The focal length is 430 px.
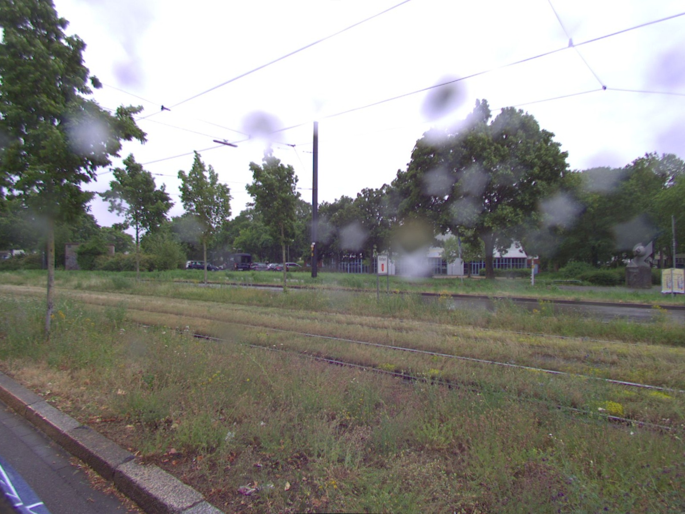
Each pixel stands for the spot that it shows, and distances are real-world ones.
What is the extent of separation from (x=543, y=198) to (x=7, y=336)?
26.9 metres

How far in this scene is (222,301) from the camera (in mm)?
16200

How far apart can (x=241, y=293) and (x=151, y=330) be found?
25.8 feet

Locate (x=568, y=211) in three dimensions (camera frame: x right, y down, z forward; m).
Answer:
(15.83, -3.06, 30.06)

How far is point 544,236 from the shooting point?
2850cm

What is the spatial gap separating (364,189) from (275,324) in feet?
124

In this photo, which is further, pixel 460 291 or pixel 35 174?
pixel 460 291

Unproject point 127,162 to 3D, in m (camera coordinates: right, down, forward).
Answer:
(-12.17, -5.17, 24.04)

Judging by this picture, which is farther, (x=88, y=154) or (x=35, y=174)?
(x=88, y=154)

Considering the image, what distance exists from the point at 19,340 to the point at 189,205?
1527 cm

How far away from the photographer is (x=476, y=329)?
9.27m

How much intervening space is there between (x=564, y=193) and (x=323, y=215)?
30.6m

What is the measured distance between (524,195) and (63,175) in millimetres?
25319

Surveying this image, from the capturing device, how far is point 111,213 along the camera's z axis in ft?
77.5

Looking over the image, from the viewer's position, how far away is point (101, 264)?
45549 mm

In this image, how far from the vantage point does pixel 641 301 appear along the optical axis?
14.5 meters

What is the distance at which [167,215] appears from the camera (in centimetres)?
2439

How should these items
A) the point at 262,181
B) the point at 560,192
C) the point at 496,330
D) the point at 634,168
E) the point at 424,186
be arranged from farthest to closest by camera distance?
1. the point at 634,168
2. the point at 424,186
3. the point at 560,192
4. the point at 262,181
5. the point at 496,330

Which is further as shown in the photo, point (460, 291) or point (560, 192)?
point (560, 192)

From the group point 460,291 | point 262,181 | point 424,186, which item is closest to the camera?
point 262,181

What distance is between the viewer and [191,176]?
2052 cm

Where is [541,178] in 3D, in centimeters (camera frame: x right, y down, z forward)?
(1346, -513, 2900)

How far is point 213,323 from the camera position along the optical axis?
10.2 m
